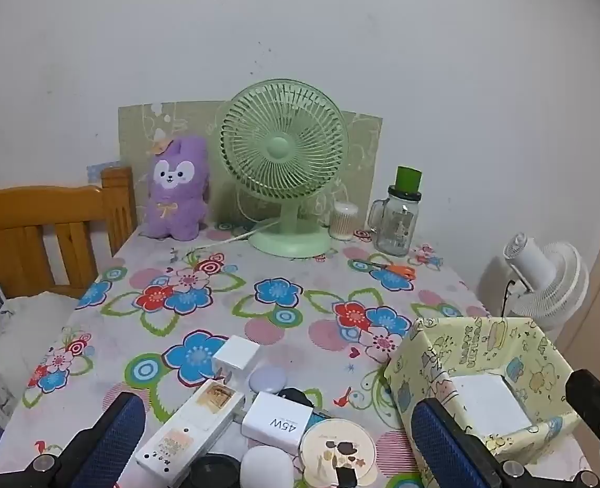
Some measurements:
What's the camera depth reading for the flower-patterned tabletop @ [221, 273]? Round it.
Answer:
around 21 inches
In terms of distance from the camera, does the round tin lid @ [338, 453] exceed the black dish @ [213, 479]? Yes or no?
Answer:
yes
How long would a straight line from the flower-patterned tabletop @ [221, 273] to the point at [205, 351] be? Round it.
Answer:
around 7 inches
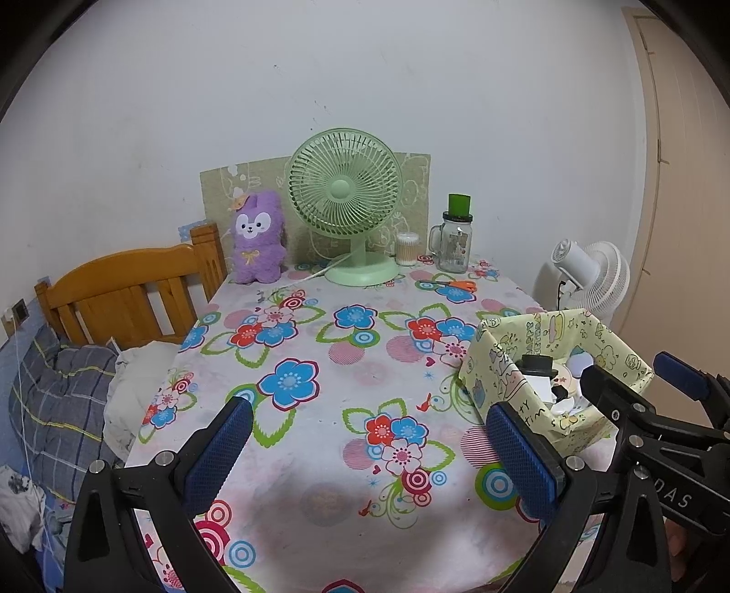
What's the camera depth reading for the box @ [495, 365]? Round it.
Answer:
around 10 inches
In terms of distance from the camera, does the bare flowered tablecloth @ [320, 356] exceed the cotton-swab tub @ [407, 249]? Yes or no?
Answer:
no
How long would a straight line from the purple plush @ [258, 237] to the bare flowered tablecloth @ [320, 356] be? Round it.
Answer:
around 14 inches
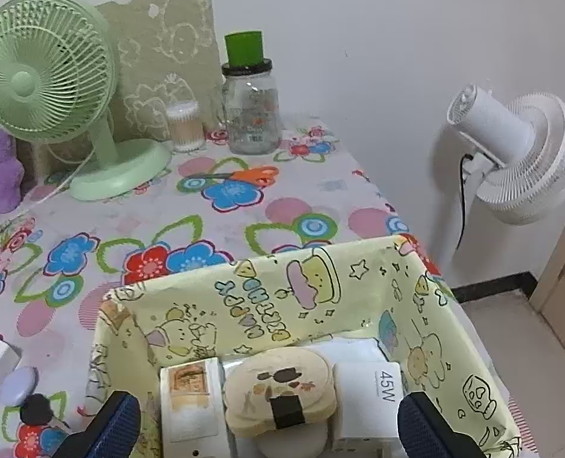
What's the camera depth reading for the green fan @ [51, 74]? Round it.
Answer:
around 13 inches
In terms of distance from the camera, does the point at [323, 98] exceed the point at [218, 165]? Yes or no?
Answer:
yes
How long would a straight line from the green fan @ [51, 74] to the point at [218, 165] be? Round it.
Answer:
around 11 inches
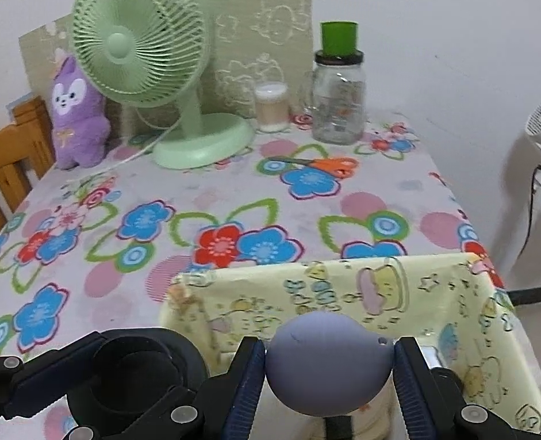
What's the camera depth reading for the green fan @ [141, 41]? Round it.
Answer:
around 14 inches
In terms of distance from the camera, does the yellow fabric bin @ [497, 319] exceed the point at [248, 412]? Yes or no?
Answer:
yes
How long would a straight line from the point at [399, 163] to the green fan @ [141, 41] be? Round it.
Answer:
around 15 inches
